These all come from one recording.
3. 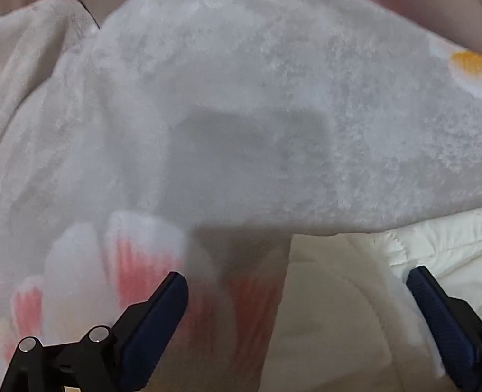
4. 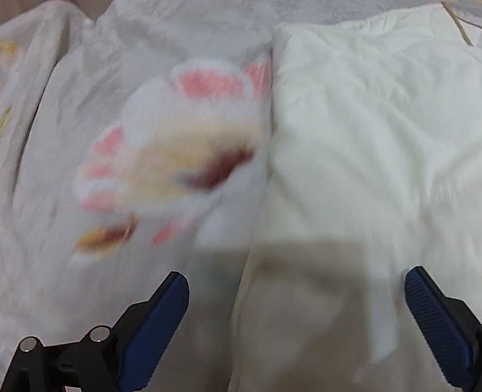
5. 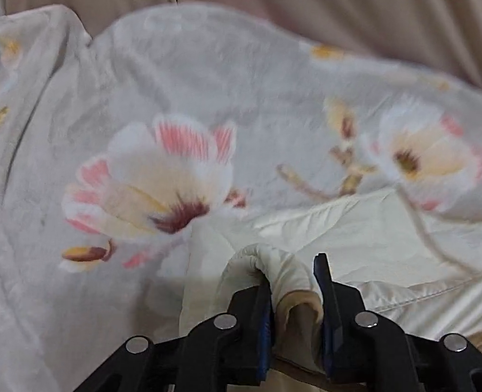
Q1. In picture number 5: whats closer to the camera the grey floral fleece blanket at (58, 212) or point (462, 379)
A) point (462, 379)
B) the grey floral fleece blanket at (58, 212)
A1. A)

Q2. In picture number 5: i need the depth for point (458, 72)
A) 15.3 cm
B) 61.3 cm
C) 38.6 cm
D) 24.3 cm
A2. C)

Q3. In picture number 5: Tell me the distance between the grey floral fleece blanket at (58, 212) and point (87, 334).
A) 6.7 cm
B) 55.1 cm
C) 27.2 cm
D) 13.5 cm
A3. D)

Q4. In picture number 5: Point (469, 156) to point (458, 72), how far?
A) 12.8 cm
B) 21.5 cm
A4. B)

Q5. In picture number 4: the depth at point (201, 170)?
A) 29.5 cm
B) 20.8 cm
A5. B)

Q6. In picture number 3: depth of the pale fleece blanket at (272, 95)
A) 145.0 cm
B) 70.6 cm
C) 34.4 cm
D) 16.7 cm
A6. D)

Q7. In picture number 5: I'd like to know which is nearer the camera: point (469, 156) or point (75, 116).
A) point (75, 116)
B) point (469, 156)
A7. B)

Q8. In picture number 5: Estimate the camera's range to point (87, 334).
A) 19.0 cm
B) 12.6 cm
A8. A)

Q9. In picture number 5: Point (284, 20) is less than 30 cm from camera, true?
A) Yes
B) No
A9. B)

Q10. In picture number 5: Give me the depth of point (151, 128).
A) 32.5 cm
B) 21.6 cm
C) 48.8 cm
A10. A)

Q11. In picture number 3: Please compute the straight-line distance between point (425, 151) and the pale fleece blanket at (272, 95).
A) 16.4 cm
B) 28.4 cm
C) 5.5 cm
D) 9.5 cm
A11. D)

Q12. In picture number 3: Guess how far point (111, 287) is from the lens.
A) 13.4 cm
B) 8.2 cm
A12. A)

